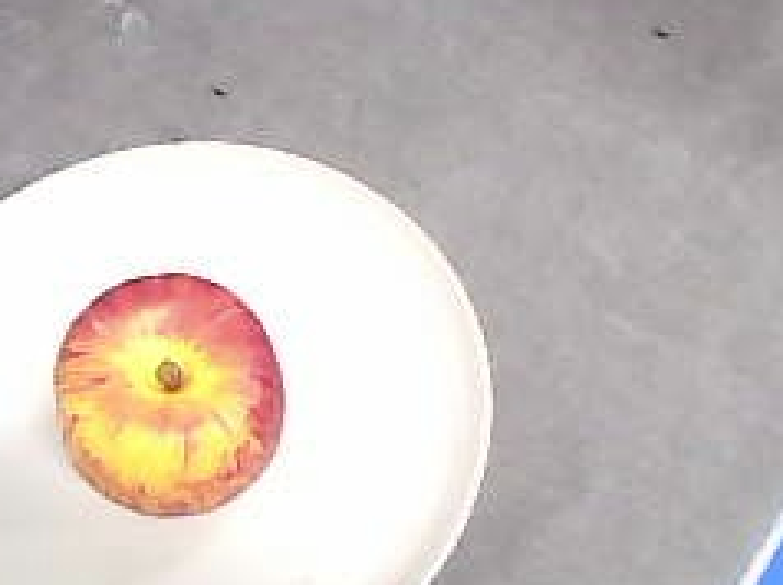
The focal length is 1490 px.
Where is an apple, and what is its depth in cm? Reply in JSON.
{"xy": [169, 382], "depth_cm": 46.0}
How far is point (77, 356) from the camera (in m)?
0.463
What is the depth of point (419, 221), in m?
0.540
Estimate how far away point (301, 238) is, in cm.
51.6
